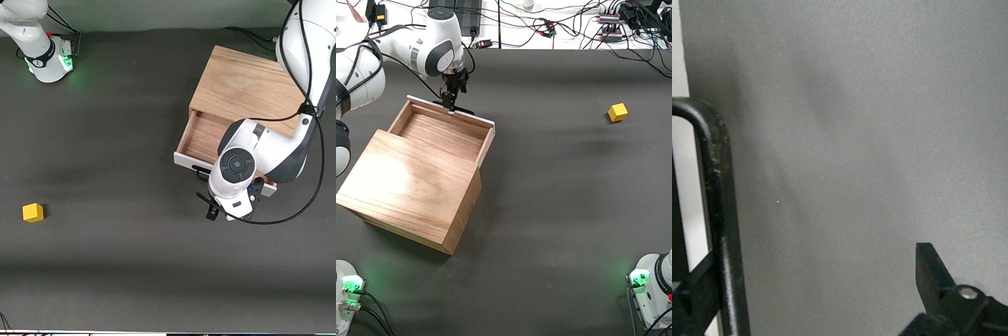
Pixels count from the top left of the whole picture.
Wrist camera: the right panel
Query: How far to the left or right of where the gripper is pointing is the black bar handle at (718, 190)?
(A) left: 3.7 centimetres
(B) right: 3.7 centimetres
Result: A
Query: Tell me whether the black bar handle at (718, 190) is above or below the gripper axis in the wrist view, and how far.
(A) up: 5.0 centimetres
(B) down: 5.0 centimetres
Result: A
